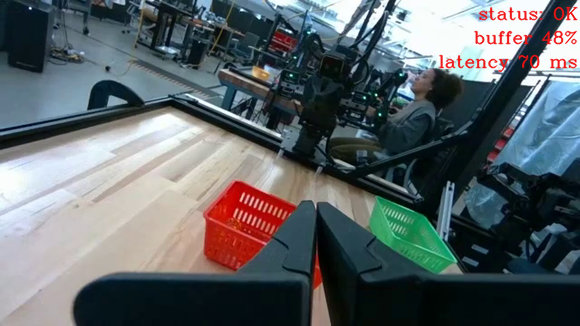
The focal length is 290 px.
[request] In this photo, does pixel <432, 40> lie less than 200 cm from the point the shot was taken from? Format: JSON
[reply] {"value": false}
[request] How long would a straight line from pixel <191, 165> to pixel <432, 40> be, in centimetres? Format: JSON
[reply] {"value_cm": 482.4}
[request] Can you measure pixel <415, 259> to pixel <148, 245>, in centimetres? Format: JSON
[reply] {"value_cm": 38.8}
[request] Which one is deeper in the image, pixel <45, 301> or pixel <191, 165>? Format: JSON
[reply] {"value": "pixel <191, 165>"}
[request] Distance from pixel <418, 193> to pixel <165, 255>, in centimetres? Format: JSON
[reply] {"value_cm": 70.4}
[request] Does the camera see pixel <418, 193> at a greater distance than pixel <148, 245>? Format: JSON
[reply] {"value": true}
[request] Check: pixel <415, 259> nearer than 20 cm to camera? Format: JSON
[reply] {"value": false}
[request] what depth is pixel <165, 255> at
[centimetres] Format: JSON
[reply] {"value_cm": 31.5}
